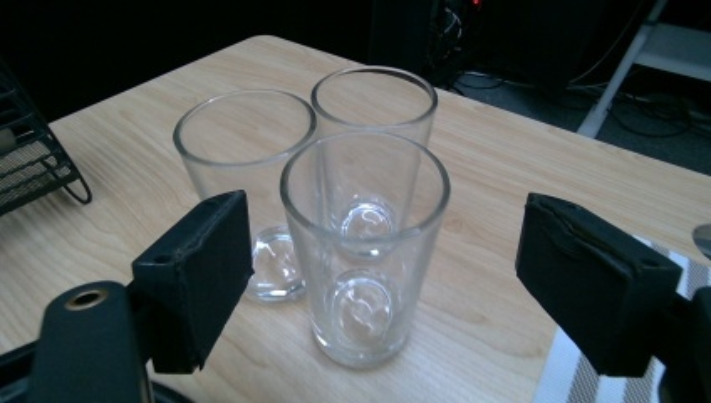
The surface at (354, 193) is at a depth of 19.4 cm.
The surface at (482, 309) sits 21.9 cm from the camera.
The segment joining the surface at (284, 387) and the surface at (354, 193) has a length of 10.7 cm.
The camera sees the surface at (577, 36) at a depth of 126.9 cm.
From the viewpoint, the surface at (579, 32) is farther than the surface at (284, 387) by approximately 106.8 cm.
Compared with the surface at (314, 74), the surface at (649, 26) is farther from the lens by 81.8 cm.
